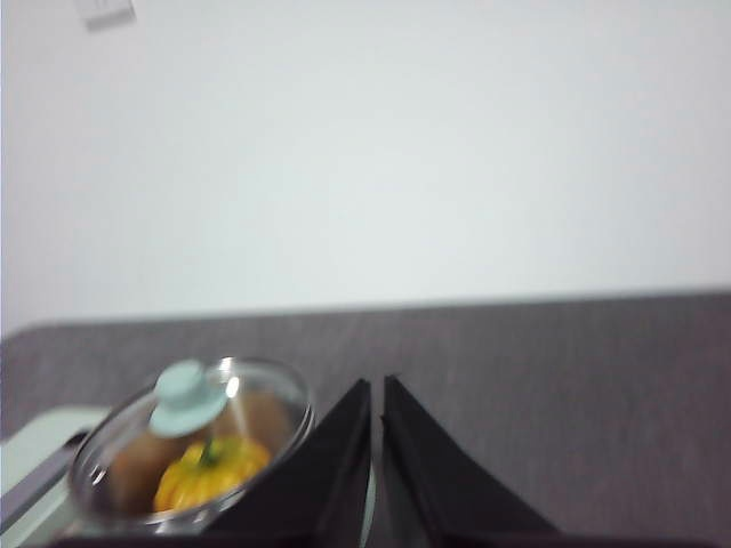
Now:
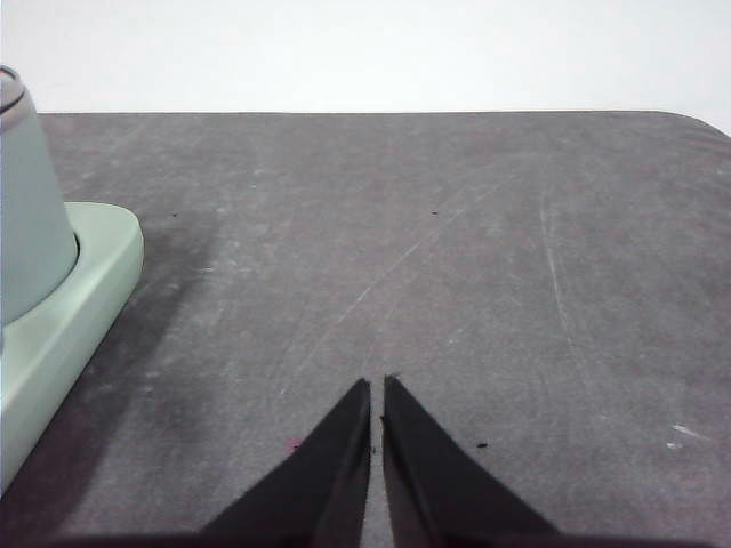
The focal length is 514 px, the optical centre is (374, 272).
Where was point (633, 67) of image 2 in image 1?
out of view
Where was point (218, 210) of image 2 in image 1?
hidden
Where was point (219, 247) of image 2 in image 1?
hidden
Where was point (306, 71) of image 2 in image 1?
[486, 267]
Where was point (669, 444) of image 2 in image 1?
out of view
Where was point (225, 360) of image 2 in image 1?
out of view
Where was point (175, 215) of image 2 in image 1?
hidden
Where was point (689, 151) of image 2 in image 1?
out of view
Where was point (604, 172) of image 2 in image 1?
out of view
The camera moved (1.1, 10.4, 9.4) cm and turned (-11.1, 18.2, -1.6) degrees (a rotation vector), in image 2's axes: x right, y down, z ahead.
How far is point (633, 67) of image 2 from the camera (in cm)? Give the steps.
Match in image 1: out of view, so can't triangulate
Depth by eye ≈ 66.0 cm
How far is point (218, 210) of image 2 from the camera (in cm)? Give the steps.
Match in image 1: hidden, so can't triangulate
Depth by eye ≈ 45.0 cm
